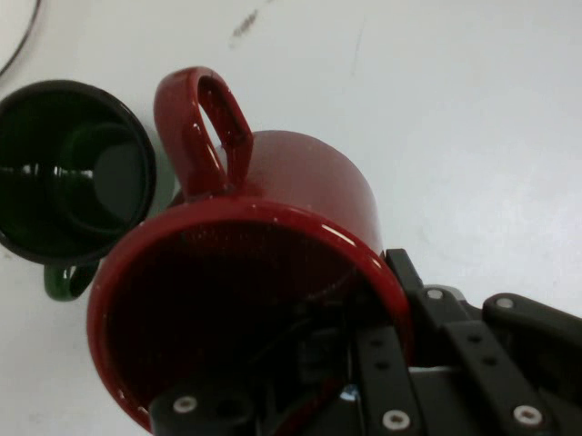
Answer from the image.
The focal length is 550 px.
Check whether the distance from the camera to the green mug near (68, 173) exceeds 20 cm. Yes
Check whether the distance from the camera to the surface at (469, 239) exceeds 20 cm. Yes
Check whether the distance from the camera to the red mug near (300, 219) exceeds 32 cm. No
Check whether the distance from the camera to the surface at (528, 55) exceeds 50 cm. No
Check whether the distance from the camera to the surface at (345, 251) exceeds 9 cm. Yes
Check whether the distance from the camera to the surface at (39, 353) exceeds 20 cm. Yes
